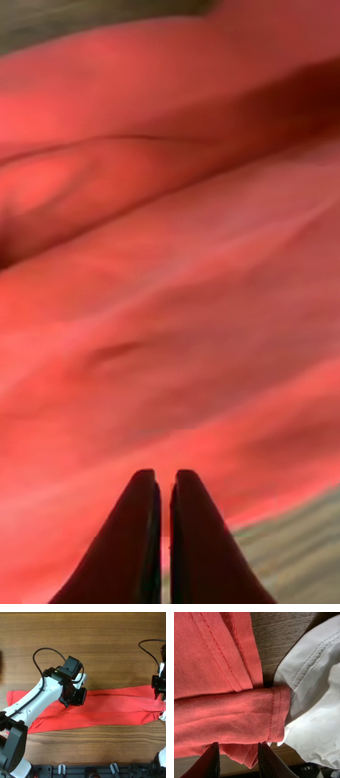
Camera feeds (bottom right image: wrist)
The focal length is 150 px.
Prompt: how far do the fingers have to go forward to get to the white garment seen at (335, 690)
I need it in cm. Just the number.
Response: 3.2

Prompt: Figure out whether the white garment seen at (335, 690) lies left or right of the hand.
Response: right

